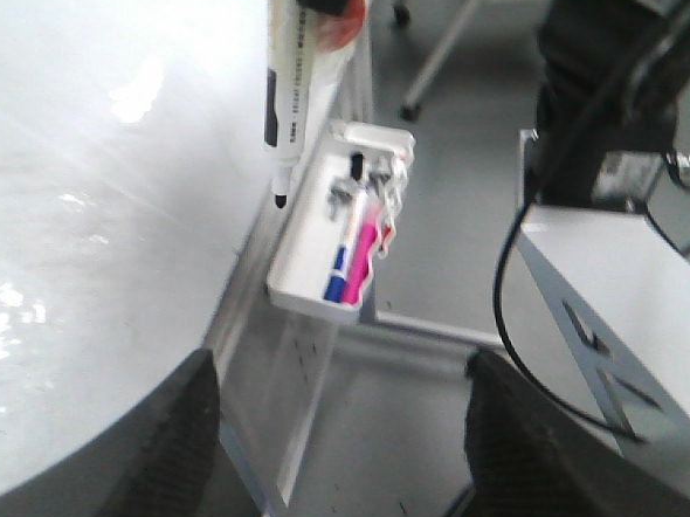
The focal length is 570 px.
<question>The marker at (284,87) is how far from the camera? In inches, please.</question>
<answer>8.2</answer>
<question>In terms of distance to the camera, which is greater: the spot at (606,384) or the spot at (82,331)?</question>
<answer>spot at (606,384)</answer>
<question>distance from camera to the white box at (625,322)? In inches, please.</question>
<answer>18.1</answer>
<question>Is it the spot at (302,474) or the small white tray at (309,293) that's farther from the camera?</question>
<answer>spot at (302,474)</answer>
